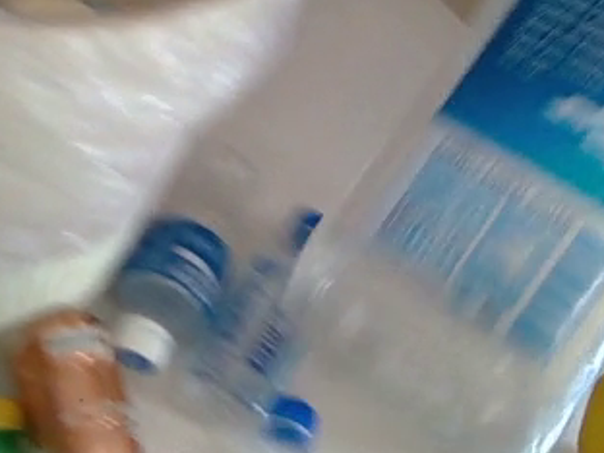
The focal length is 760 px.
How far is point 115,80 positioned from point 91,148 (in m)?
0.022

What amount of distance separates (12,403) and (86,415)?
1.66 inches

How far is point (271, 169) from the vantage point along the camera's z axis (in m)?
0.607

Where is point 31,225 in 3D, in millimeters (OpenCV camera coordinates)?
(-87, 0, 239)

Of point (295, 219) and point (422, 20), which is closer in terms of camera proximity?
point (295, 219)

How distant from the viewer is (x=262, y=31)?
0.262 m

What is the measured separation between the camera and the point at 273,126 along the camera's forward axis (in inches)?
24.88

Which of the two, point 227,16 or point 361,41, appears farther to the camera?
point 361,41

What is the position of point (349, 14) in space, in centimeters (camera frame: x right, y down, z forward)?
(4.7, -21.0, 75.2)

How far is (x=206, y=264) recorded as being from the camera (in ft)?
1.531

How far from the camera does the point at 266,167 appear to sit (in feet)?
1.988

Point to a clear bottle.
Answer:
[572, 136]

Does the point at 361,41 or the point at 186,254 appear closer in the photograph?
the point at 186,254

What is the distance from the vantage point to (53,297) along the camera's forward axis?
0.399m

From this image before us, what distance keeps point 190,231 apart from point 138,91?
0.807 feet

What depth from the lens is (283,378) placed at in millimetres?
458

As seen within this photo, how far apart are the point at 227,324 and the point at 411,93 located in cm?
35.1

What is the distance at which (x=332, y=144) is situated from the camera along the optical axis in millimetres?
646
